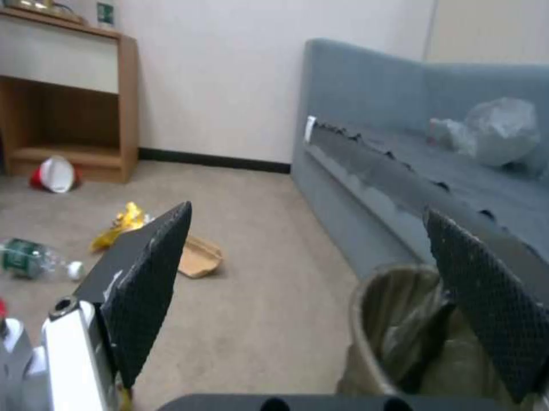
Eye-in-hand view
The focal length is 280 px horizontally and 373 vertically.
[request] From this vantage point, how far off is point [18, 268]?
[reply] ~23.1 in.
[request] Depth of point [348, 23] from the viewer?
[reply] ~55.8 in.
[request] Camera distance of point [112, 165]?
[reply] ~42.4 in.
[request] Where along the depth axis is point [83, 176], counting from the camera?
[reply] ~41.6 in.
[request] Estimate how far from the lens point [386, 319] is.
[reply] ~14.1 in.
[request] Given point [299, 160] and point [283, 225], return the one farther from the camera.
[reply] Point [299, 160].
